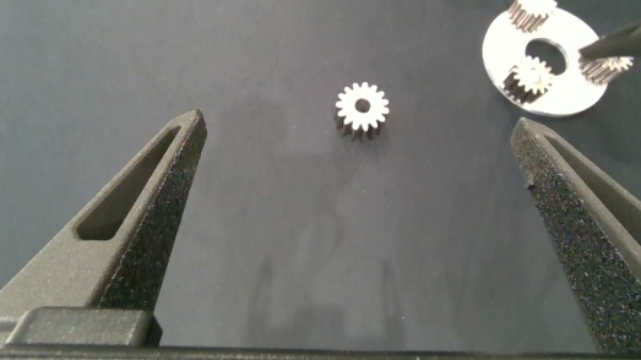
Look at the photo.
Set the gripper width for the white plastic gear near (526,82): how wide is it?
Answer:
47 mm.
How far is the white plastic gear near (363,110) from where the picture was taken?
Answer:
395 mm.
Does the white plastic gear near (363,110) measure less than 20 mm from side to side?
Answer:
No.
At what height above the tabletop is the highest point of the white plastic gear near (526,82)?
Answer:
28 mm.
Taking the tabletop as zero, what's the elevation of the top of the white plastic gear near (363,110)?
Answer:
31 mm.
